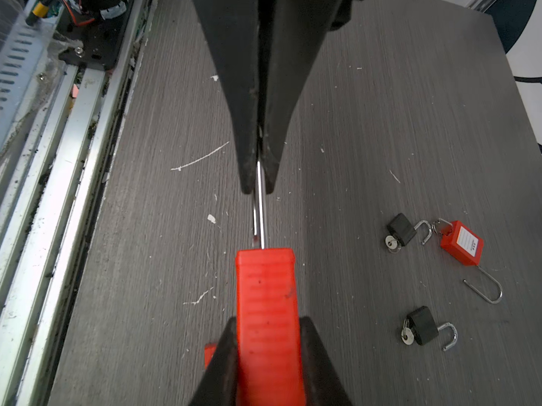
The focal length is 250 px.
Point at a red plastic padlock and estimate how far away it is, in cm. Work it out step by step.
Location: (460, 242)
Edge pixels: (453, 256), (473, 232)
Apparent span = sqrt((473 - 453)**2 + (256 - 232)**2) = 31 px
Physical span ~ 4.3 cm
Distance from the camera = focal length * physical span / apparent span = 250 * 4.3 / 31 = 34.7 cm
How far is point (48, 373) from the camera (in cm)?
22.1
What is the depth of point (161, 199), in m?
0.288
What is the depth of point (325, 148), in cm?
36.5
